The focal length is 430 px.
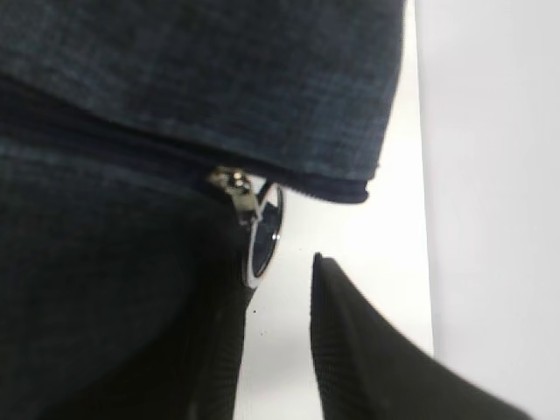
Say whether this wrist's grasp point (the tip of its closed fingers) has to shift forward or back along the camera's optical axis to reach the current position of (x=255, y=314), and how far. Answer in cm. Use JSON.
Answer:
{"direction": "forward", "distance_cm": 14.1}

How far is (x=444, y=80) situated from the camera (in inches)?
14.38

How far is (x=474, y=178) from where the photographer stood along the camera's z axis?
1.098 ft

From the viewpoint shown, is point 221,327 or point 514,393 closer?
point 221,327

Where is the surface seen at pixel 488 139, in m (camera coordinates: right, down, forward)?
(0.157, -0.041, 0.328)

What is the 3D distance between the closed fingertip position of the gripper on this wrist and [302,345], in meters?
0.17

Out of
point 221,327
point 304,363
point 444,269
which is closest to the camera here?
point 221,327

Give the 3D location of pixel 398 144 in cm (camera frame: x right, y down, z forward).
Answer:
(9.8, -4.1, 36.0)

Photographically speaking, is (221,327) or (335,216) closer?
(221,327)

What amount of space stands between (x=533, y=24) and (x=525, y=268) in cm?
17.3

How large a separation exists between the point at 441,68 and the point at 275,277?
0.766 feet

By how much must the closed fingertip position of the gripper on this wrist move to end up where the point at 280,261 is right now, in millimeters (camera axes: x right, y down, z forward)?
(0, 18, 157)

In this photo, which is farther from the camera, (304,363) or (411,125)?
(411,125)

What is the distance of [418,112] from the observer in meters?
0.38

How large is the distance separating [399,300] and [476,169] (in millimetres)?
118

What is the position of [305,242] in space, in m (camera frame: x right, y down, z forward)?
(0.016, 0.033, 0.292)

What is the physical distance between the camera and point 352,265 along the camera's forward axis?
1.027ft

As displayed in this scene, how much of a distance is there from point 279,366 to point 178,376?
0.710 ft

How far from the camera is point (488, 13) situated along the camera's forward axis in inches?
13.33

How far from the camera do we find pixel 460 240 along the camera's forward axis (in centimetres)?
33.9

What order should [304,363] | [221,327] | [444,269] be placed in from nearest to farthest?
[221,327]
[304,363]
[444,269]

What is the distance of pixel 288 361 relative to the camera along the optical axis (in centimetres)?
27.2

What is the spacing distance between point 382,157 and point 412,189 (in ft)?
0.14

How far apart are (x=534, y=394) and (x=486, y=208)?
0.13 m

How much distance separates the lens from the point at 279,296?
0.27 m

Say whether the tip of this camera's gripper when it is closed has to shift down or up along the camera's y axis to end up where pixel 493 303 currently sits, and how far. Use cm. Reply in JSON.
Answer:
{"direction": "down", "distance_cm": 5.4}

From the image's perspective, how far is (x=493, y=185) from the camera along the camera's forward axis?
322 millimetres
